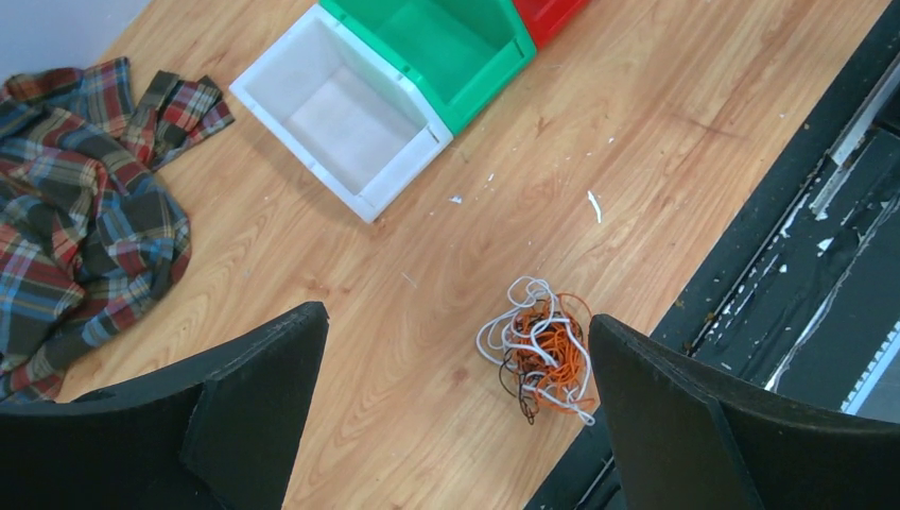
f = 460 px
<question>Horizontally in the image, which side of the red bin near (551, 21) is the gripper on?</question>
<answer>Left.</answer>
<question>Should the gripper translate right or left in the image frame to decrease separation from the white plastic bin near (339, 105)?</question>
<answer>Left.</answer>
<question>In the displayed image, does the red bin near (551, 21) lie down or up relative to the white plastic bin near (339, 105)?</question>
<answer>Up.</answer>
